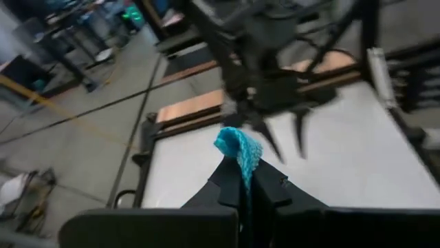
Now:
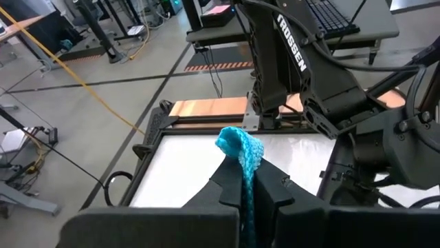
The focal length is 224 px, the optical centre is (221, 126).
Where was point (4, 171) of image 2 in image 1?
[10, 223]
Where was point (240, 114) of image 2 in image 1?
[219, 104]
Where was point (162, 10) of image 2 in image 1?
[126, 29]
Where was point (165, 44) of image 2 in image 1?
[137, 61]
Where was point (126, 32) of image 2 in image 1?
[94, 58]
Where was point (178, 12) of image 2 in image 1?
[141, 28]
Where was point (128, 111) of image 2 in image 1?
[118, 132]
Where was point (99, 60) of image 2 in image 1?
[75, 92]
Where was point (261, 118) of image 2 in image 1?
[236, 102]
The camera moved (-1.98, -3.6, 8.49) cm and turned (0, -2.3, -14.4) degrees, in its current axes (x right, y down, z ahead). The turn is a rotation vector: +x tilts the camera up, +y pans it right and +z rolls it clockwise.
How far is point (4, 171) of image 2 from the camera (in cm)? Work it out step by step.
In image 1: (10, 223)
Lens distortion: small
Corrected for the turn = (10, 223) rotated by (0, 2.3, 14.4) degrees = (10, 167)
Shift in x = 10 - 4 = 6 px, too small to triangulate
Depth ≈ 220.8 cm
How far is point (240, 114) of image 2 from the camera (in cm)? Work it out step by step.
In image 1: (219, 104)
Lens distortion: small
Corrected for the turn = (219, 104) rotated by (0, 2.3, 14.4) degrees = (233, 105)
Shift in y = 105 - 114 = -9 px, too small to triangulate
Depth ≈ 71.2 cm
